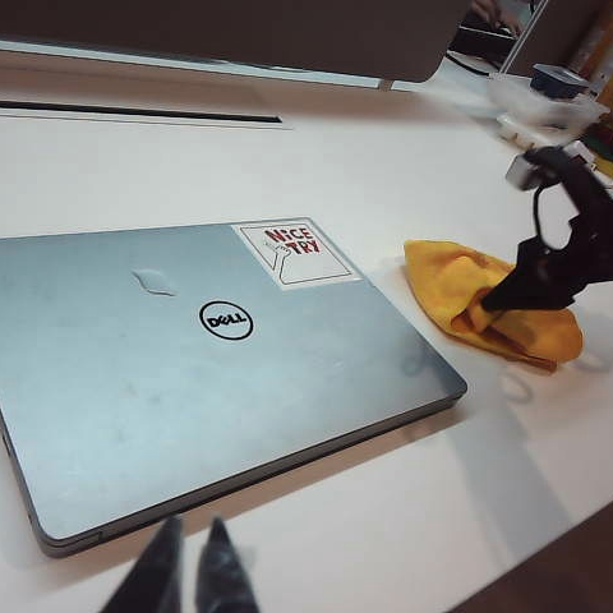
1. Would the white sticker at pixel (294, 252) remain out ahead of the end effector after it moves 0.2 metres forward? Write 1 for yes and 0 for no.
1
2. Tell me the sideways offset of the laptop at pixel (169, 367) relative to the end effector.
left: 0.047 metres
3. Is the gripper lined up with the white sticker at pixel (294, 252) to within 0.05 metres? Write 1 for yes and 0 for no.
0
